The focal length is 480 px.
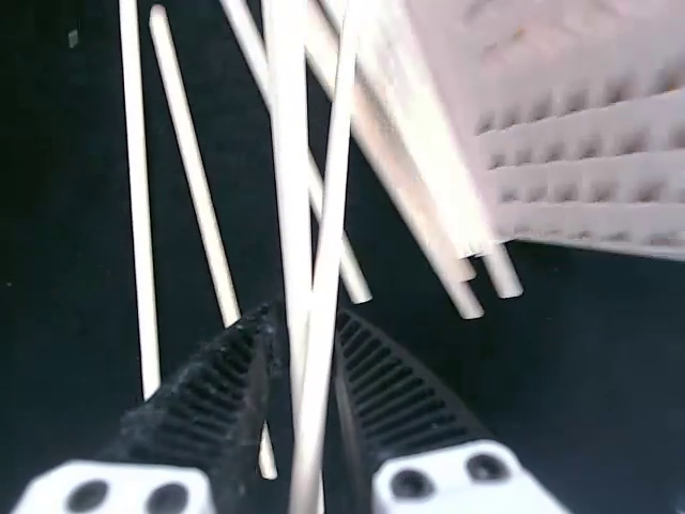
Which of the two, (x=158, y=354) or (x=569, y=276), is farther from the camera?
(x=569, y=276)

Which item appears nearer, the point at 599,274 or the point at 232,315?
the point at 232,315

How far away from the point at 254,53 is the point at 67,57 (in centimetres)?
6.7

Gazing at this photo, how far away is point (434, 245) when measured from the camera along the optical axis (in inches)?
8.93

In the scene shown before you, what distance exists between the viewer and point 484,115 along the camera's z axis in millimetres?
193

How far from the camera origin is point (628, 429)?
0.281m

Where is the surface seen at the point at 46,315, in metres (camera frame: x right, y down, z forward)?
(-0.107, 0.024, 0.180)

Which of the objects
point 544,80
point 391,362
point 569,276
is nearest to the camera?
point 391,362

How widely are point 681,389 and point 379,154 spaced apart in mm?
236

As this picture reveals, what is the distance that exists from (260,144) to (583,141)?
4.64 inches

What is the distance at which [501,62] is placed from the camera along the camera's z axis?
17.1cm

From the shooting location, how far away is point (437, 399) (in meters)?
0.095

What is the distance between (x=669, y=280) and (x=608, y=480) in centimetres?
12.1

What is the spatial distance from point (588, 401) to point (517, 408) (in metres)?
0.047

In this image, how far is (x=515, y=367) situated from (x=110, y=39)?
9.22 inches

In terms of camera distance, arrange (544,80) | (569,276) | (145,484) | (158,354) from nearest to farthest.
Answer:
(145,484), (544,80), (158,354), (569,276)

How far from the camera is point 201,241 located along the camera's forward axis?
19.4cm

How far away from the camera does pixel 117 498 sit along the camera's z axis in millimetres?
71

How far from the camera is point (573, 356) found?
10.36 inches

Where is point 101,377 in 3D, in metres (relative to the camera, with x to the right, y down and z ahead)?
(-0.091, 0.049, 0.188)

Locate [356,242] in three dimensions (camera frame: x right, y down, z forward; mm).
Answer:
(9, -3, 216)

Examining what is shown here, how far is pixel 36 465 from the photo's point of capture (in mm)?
184
